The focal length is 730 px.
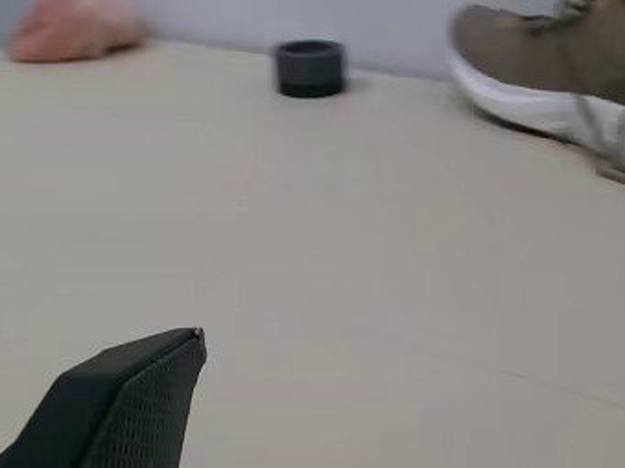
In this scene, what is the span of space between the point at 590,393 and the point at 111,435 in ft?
0.78

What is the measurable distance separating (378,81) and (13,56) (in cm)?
37.1

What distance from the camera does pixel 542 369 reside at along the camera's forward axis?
0.28 metres

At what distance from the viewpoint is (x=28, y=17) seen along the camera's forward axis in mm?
754

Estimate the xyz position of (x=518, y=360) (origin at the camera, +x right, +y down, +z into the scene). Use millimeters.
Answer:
(84, 51, 289)

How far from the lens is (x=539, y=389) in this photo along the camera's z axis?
10.63 inches

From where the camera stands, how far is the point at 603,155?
1.499 feet

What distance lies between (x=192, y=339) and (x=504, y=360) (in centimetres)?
21.5

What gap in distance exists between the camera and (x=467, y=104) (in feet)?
1.96

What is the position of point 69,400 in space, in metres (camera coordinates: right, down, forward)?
(-0.024, 0.017, 0.074)

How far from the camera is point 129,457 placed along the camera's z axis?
7.5cm

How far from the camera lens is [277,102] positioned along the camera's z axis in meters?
0.62

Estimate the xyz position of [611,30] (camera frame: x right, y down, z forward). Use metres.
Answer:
(0.186, -0.127, 0.447)

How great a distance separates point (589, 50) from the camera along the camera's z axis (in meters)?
0.46

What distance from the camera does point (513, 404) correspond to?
263mm
